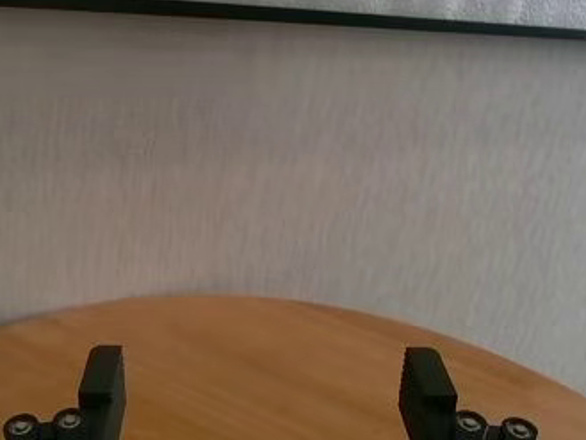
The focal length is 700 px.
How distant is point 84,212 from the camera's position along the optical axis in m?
0.530

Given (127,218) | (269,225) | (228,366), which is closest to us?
(228,366)

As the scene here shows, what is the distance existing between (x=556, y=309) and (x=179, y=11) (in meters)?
0.747

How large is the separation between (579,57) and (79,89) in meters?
0.589

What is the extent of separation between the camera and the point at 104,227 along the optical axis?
0.545 metres

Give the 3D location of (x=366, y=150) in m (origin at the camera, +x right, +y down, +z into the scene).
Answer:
(0.069, -0.067, 0.682)

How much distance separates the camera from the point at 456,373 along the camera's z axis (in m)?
0.562

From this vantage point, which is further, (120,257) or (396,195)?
(396,195)

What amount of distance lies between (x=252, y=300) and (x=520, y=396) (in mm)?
225

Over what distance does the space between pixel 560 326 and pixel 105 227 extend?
740mm

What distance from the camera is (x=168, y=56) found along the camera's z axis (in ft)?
1.705

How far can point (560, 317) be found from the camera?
103.5 cm

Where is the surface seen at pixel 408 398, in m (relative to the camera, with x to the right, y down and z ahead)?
(0.026, 0.041, 0.167)

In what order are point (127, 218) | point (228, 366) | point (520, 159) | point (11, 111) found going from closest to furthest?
1. point (11, 111)
2. point (228, 366)
3. point (127, 218)
4. point (520, 159)

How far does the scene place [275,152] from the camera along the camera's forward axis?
2.024 ft

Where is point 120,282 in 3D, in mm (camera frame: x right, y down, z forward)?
(-144, 52, 575)

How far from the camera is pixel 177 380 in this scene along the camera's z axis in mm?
490

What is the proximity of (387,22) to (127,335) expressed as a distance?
33.7 cm

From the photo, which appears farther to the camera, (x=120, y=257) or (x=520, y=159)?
(x=520, y=159)

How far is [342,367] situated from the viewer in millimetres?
540

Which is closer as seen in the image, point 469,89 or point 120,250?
point 120,250

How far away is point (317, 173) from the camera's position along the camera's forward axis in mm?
657

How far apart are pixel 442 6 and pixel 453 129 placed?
5.92 inches
